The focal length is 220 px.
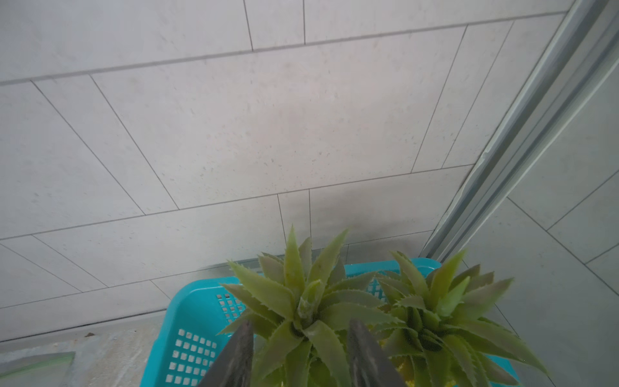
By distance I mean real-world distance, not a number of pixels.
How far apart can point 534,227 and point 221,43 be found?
0.34 meters

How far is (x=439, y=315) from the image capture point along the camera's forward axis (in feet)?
0.49

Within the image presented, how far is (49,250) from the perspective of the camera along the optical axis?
0.828ft

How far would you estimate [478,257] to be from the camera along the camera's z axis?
0.31m

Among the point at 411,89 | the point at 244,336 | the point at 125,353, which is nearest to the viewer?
the point at 244,336

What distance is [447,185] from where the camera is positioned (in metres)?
0.28

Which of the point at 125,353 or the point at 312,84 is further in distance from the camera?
the point at 125,353

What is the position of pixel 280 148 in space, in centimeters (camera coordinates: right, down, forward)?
(-2.0, -5.2, 21.4)

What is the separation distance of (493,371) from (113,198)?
35.1 cm

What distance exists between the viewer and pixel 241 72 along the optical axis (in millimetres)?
162

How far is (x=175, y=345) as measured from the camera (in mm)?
256

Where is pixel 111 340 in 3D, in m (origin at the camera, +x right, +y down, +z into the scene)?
(-0.307, 0.204, 0.351)

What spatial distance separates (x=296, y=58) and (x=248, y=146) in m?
0.08

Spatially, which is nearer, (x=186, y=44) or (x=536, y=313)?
(x=186, y=44)

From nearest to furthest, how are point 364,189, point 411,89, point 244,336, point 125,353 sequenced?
point 244,336 < point 411,89 < point 364,189 < point 125,353

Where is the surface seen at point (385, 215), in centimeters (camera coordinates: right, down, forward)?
(12.3, 1.4, 31.0)

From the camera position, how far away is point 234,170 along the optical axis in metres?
0.22

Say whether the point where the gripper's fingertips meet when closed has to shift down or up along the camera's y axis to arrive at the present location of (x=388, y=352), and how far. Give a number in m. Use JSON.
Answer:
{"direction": "down", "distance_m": 0.048}

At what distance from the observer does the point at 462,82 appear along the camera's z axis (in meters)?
0.19

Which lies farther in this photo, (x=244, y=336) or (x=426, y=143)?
(x=426, y=143)

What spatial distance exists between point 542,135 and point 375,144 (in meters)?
0.15

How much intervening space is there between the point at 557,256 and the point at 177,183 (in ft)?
1.28

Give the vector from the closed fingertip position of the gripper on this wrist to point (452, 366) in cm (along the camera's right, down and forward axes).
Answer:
(10.1, 4.9, 4.9)

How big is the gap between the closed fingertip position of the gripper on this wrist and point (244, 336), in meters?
0.03

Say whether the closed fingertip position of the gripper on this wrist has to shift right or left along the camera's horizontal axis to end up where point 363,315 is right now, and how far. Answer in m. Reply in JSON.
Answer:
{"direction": "right", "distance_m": 0.027}

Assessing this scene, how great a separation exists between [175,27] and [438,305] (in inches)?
9.59

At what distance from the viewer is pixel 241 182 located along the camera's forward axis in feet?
0.76
